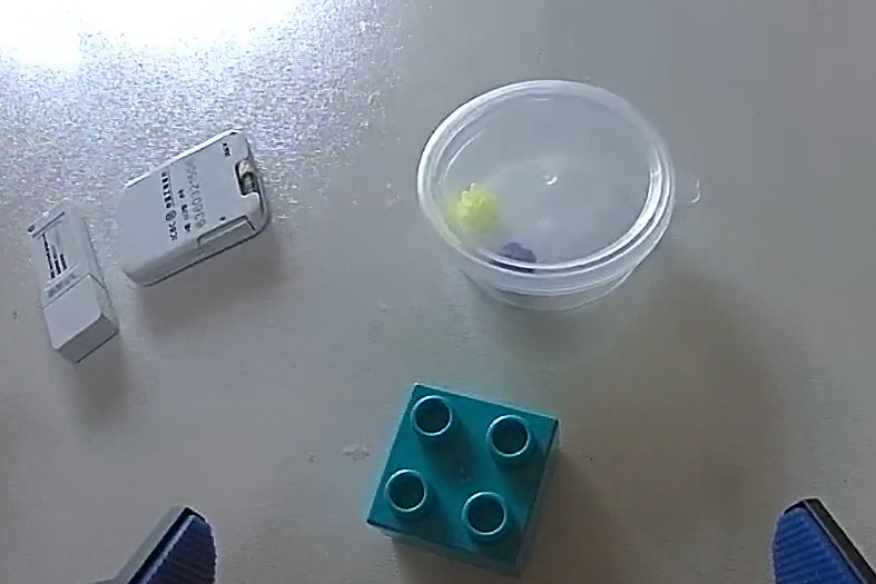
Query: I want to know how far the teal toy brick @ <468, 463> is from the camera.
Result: Approx. 132 mm
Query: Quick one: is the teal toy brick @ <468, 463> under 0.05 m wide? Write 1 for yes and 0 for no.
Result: 1
